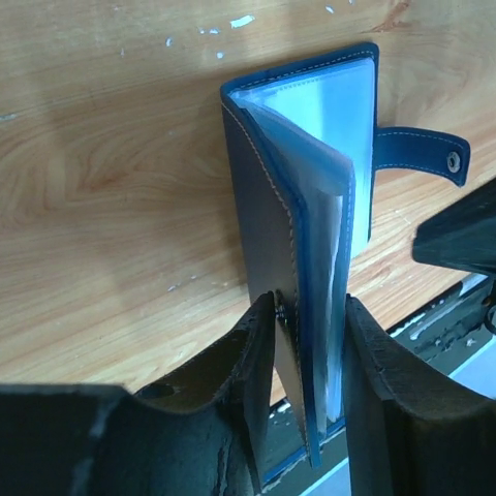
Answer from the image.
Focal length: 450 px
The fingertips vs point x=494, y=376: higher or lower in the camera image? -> higher
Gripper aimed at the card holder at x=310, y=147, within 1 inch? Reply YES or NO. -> NO
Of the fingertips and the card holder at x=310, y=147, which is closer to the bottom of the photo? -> the fingertips
